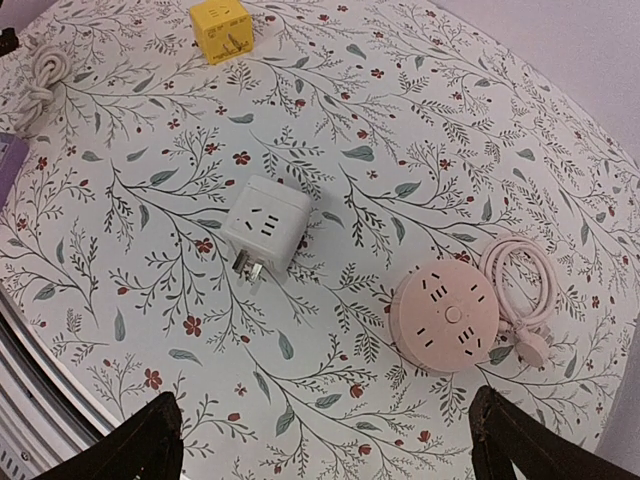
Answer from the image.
Q1. In image coordinates where y increases downward, which object has the bigger y value: the white cube adapter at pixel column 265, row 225 or the yellow cube at pixel column 221, row 22?
A1. the white cube adapter

Q2. Viewed upside down, would the yellow cube at pixel column 221, row 22 look higher in the photo than the white cube adapter?
A2. no

Q3. When the yellow cube at pixel column 221, row 22 is dragged toward the photo's centre, which side of it leads, left or right?
A3. right

